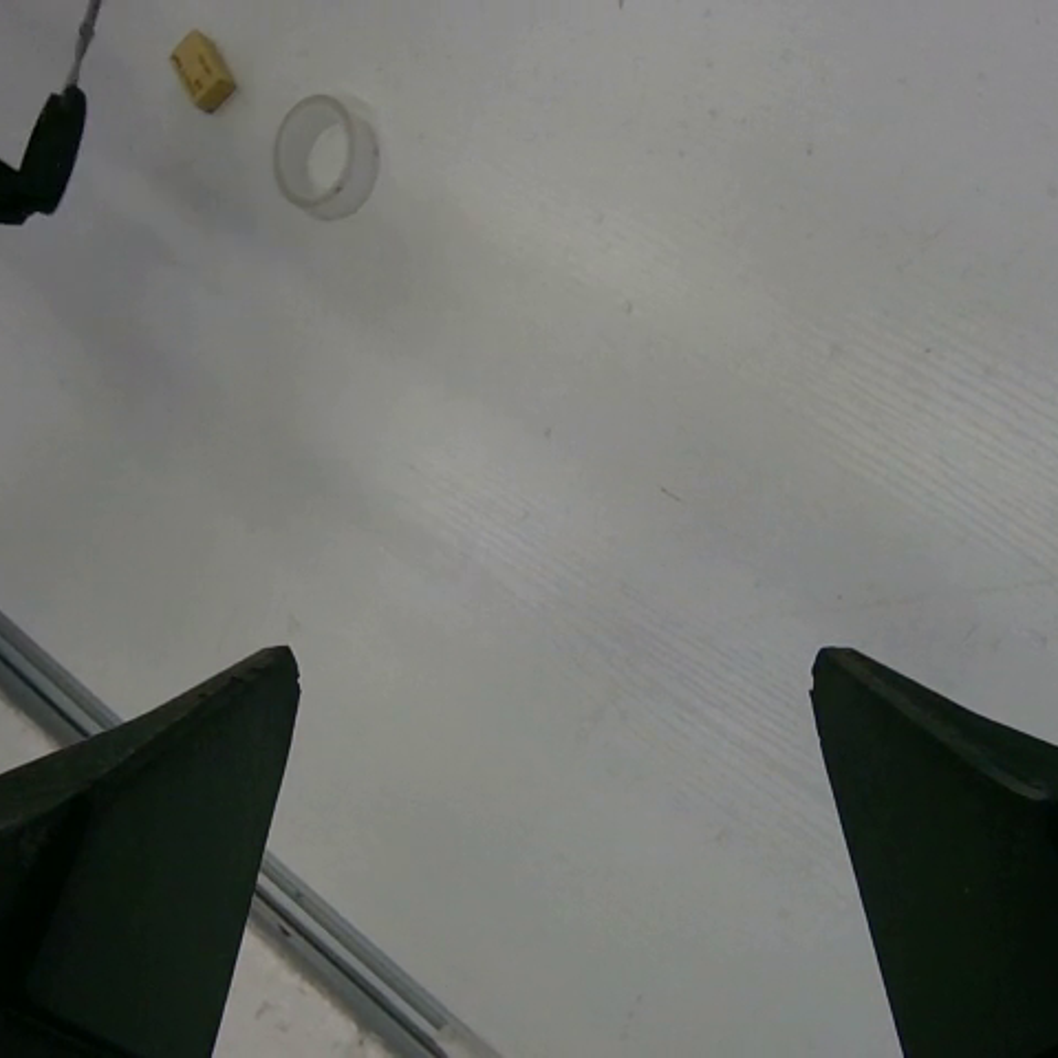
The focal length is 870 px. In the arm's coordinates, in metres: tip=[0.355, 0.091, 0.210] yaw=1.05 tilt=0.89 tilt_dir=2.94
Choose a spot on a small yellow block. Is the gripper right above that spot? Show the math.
Small yellow block: pixel (206, 76)
Going straight down, the gripper lands at: (753, 581)
Gap right in the picture ≈ -0.269 m
Gap up in the picture ≈ 0.254 m
Picture right, in the arm's axes = (cos(yaw), sin(yaw)) = (cos(1.05), sin(1.05)) = (0.498, 0.867)
Picture up, in the arm's axes = (-sin(yaw), cos(yaw)) = (-0.867, 0.498)
Move = gap right * picture right + gap up * picture up = -0.269 * (0.498, 0.867) + 0.254 * (-0.867, 0.498) = (-0.354, -0.107) m
Goal = tip + move = (0.355, 0.091) + (-0.354, -0.107) = (0.001, -0.016) m
Distance to move = sqrt((-0.354)^2 + (-0.107)^2) = 0.370 m
Lined up (within 0.02 m)? 0.370 >= 0.02, so no
